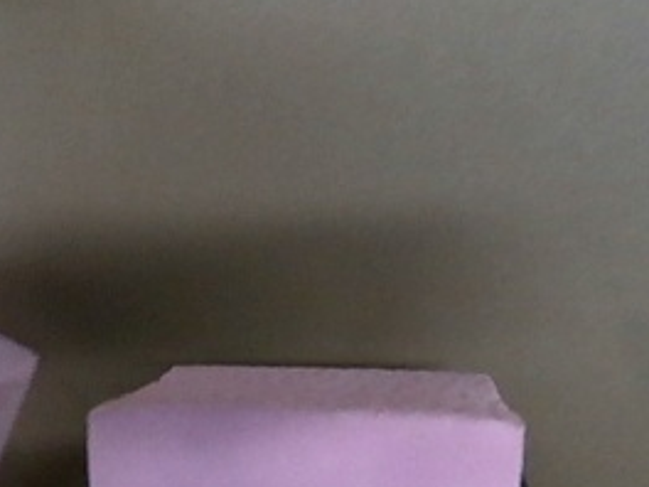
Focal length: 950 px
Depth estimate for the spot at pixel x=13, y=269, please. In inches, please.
9.5 in
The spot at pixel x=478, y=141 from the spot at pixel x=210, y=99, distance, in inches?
2.5 in
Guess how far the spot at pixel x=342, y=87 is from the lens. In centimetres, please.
21.5 cm
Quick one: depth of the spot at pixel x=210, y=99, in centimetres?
22.2 cm
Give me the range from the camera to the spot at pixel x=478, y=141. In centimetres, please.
21.0 cm
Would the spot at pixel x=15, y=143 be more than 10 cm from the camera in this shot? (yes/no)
yes
